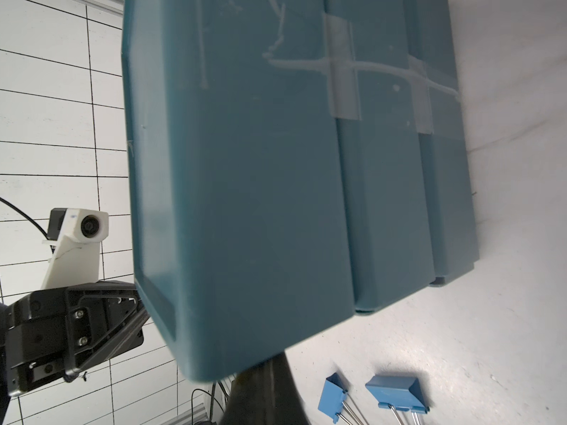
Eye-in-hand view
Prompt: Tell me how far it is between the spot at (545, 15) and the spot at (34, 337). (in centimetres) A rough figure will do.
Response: 41 centimetres

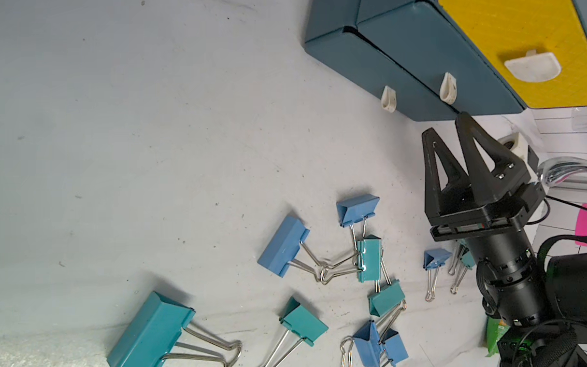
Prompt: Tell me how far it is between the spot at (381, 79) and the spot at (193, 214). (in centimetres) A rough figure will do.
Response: 21 centimetres

